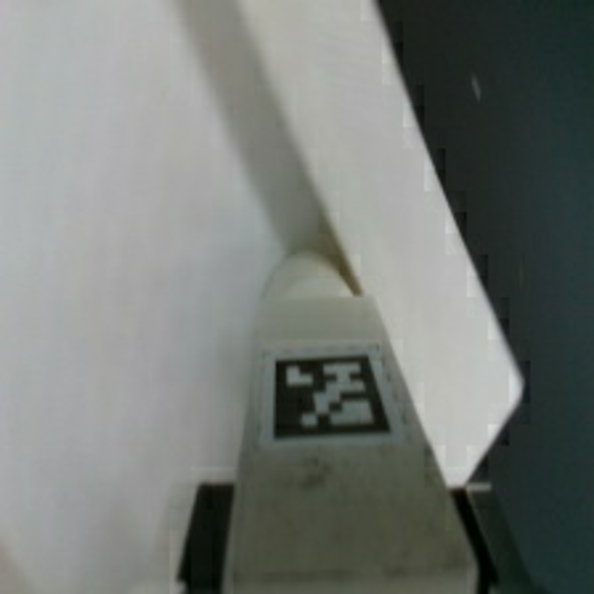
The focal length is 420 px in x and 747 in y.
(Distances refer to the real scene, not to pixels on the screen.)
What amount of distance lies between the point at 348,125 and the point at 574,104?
91mm

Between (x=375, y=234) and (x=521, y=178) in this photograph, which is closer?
(x=375, y=234)

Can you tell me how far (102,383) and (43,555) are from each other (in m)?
0.041

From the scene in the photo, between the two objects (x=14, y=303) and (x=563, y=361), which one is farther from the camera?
(x=563, y=361)

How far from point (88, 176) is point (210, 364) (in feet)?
0.165

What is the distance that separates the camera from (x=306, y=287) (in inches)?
4.77

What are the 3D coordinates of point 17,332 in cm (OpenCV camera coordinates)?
(-9.1, 0.7, 13.4)

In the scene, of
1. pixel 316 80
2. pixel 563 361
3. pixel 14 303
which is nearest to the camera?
pixel 316 80

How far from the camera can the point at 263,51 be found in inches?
4.20

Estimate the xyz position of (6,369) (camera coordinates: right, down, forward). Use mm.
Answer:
(-95, 14, 135)

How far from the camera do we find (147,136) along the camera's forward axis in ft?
0.430

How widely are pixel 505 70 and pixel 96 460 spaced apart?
15.6 cm

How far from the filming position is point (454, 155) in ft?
0.473

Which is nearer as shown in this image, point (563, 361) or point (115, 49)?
point (115, 49)

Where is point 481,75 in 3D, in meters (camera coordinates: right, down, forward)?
(0.061, -0.041, 0.142)

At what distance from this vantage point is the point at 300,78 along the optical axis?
0.357ft

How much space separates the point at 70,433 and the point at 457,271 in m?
0.126

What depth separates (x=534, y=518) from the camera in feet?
0.542

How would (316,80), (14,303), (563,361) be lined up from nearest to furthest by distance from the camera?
(316,80) < (14,303) < (563,361)

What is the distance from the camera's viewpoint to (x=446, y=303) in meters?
0.121

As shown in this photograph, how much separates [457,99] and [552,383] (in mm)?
72

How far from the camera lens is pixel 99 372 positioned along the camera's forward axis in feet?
0.453

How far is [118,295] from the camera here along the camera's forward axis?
0.446 feet
